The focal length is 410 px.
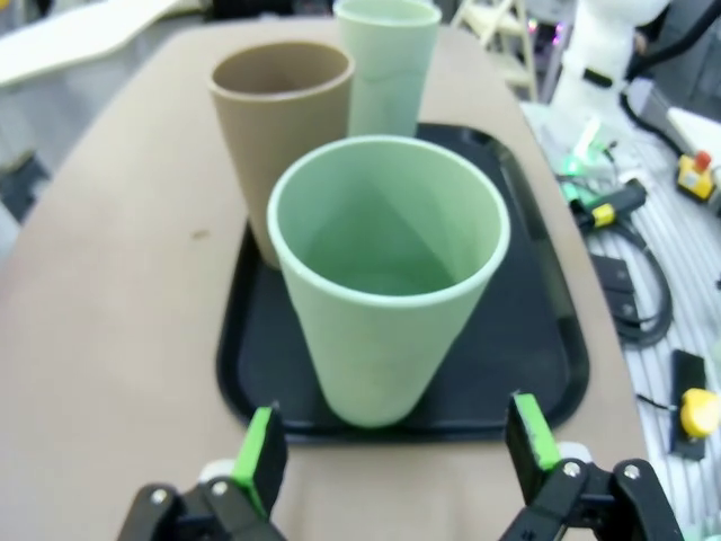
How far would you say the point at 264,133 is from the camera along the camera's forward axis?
20.5 cm

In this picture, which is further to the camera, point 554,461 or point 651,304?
point 651,304

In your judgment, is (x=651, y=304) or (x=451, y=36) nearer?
(x=651, y=304)

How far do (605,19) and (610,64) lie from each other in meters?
0.076

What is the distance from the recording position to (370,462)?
23.3cm

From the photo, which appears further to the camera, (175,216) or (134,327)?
(175,216)

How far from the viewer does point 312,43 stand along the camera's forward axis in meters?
0.229

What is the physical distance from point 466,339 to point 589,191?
1.542 ft

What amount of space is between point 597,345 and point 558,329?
3.8 cm

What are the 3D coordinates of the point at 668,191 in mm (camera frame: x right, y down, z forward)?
(624, -175, 625)

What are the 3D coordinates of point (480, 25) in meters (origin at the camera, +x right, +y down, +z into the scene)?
(0.505, -1.002, 1.345)

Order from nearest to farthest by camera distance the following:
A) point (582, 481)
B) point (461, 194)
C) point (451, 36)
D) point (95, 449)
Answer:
point (582, 481)
point (461, 194)
point (95, 449)
point (451, 36)

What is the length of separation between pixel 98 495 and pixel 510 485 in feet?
0.863

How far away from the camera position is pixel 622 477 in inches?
2.90

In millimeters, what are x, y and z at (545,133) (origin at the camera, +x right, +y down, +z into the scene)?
(357, -270, 666)

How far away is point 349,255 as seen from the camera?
20.6 centimetres

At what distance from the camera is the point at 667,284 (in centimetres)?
48.8

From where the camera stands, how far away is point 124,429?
0.749 feet

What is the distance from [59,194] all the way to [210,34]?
1.597 ft

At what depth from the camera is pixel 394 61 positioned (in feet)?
0.934

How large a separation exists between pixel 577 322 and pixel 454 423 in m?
0.127

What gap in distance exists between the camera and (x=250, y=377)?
26.1 centimetres

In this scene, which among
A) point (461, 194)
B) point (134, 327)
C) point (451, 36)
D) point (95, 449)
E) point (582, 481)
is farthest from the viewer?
point (451, 36)
